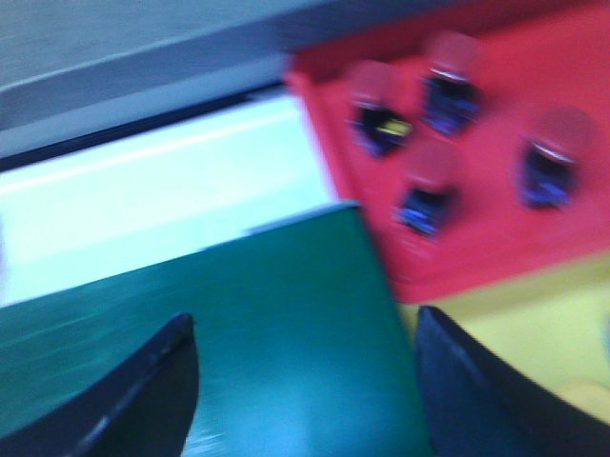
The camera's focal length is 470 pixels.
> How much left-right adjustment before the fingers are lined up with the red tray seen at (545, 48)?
8.4 inches to the right.
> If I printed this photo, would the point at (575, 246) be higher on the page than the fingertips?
Yes.
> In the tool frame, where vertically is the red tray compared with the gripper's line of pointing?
A correction of 2.5 inches up.
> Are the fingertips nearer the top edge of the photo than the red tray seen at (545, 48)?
No.
